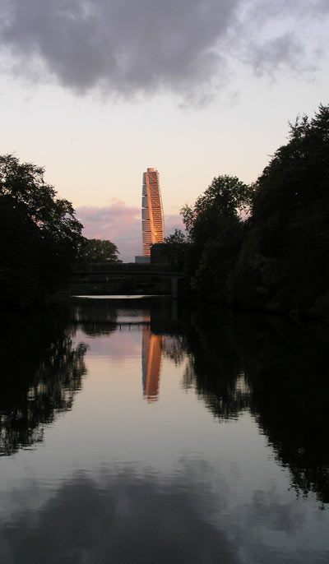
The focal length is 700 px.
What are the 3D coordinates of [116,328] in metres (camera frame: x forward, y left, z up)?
(49.66, 3.42, -3.30)

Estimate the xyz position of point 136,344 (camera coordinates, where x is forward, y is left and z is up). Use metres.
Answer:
(35.56, 1.44, -3.16)

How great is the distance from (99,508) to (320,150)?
4621 cm

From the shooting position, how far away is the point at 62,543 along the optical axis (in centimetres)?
809

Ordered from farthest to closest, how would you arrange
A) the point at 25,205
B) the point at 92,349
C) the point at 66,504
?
1. the point at 25,205
2. the point at 92,349
3. the point at 66,504

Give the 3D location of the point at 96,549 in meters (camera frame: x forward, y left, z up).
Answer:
(7.92, 0.77, -3.03)

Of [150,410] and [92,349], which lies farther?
[92,349]

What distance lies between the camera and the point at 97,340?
1506 inches

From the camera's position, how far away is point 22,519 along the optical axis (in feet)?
28.9

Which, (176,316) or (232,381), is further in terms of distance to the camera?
(176,316)

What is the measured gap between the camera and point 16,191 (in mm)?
79125

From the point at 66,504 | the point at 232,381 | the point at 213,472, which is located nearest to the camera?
the point at 66,504

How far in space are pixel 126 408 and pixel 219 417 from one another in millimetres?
2448

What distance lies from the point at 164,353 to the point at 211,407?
13.4 m

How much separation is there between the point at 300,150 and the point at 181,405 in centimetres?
4107

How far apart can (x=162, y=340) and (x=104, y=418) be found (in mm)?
21833

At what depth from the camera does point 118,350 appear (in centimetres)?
3198

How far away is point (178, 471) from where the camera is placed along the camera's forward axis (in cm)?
1119

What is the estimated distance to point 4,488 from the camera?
33.0 feet

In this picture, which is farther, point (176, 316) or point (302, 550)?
point (176, 316)

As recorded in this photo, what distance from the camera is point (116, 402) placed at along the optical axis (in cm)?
1770

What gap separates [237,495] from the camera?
388 inches

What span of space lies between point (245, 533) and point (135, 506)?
1.69 m
